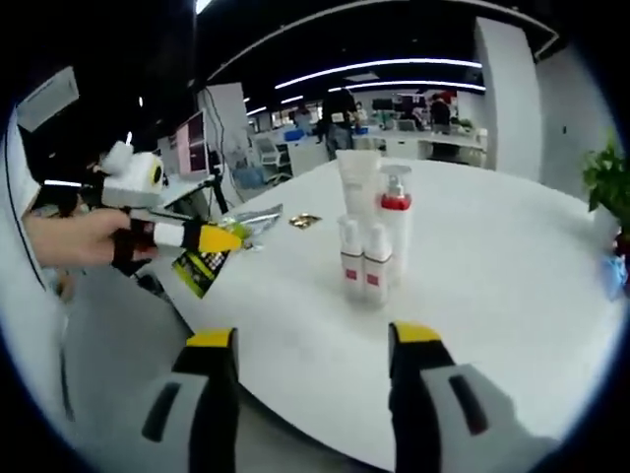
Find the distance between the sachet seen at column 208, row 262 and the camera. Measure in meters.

Estimated at 0.194 m.

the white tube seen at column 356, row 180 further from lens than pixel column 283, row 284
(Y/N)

N

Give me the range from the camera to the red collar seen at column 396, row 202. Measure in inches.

Its depth is about 9.1 in.

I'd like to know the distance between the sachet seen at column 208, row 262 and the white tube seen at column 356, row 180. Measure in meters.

~0.201 m

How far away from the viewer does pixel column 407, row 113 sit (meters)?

Close to 3.589 m.

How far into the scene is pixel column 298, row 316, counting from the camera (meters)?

0.266 m or so.

